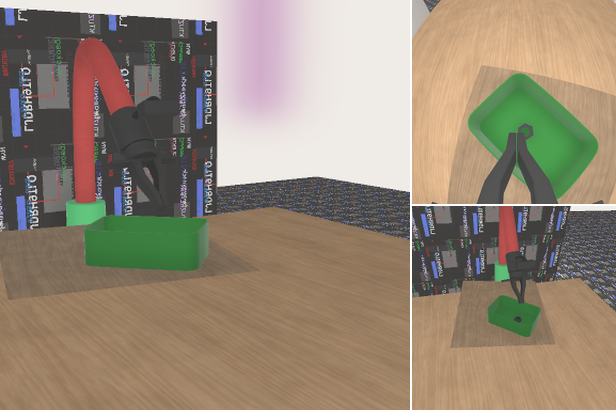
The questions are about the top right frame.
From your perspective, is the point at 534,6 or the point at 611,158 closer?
the point at 611,158

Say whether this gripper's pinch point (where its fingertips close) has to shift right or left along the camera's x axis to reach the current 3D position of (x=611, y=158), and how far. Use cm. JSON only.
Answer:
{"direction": "right", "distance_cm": 21.7}

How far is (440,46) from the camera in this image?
300mm

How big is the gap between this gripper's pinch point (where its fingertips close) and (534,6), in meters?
0.445

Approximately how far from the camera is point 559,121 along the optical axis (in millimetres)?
223

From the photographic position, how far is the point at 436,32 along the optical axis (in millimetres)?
326

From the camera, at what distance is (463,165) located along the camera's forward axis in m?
0.205

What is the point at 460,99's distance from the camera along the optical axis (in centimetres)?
24.6

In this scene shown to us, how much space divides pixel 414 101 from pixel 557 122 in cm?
34.9

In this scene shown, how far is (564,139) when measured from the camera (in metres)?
0.212

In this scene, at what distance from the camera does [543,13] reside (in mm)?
333

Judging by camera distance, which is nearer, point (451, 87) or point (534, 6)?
point (451, 87)

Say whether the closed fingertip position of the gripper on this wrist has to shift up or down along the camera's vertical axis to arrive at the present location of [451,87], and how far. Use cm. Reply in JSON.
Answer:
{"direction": "up", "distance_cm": 8.0}

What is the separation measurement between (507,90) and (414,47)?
0.408m

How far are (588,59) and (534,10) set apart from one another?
0.816ft

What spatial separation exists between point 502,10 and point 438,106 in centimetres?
36.5

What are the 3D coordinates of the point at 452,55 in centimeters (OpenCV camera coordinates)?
(-16.5, -12.4, 28.4)

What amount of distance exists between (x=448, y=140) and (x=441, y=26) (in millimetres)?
394

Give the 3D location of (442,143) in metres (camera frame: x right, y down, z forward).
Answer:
(-0.152, 0.088, 0.218)

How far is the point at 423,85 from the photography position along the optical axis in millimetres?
262

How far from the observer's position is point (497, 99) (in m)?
0.214

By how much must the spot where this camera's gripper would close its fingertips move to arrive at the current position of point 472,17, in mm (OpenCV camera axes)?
(-147, -335, 192)

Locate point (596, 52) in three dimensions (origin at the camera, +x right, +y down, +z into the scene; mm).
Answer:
(237, -142, 278)

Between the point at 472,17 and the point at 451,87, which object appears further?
the point at 472,17

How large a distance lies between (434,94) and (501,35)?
0.750ft
